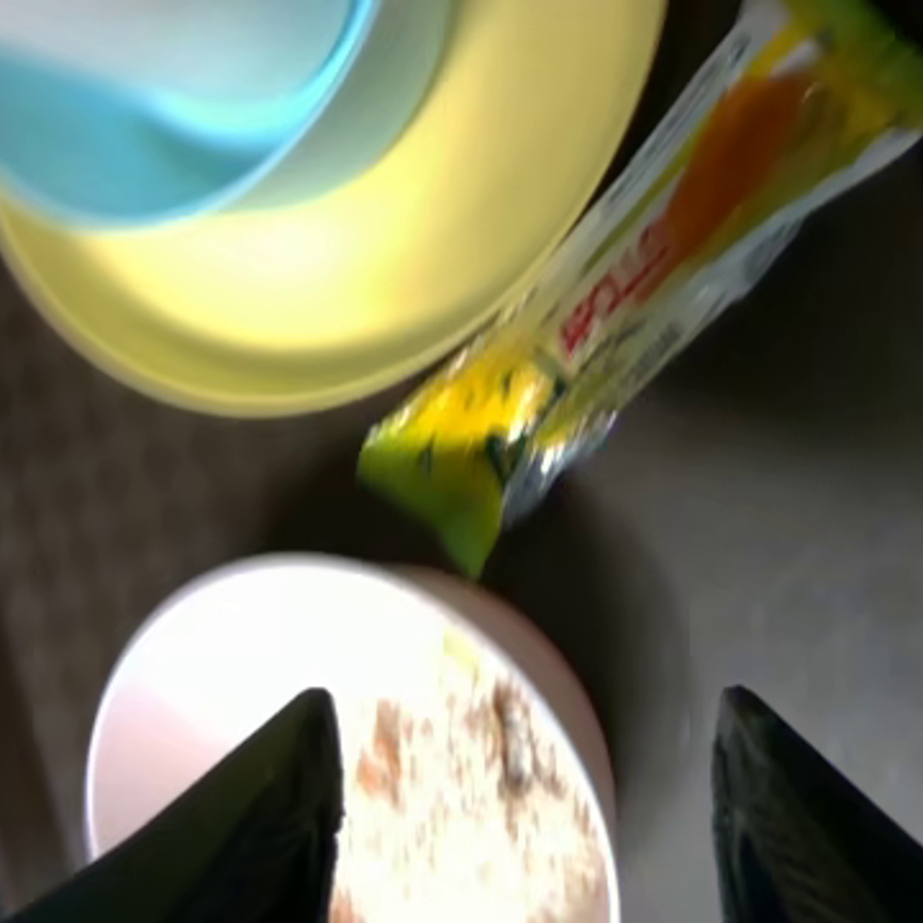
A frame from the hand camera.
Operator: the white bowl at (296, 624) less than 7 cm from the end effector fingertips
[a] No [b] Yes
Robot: [a] No
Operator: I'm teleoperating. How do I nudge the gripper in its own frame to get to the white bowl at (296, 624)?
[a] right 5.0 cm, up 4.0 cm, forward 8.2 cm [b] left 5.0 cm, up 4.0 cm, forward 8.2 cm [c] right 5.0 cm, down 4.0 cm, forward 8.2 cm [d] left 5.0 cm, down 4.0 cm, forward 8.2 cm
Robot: [d] left 5.0 cm, down 4.0 cm, forward 8.2 cm
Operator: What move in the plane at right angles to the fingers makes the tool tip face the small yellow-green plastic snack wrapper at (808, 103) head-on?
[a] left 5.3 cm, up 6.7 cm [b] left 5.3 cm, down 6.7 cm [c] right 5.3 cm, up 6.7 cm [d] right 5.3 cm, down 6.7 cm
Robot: [c] right 5.3 cm, up 6.7 cm
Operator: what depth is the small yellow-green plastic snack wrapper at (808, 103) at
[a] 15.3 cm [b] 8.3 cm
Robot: [a] 15.3 cm
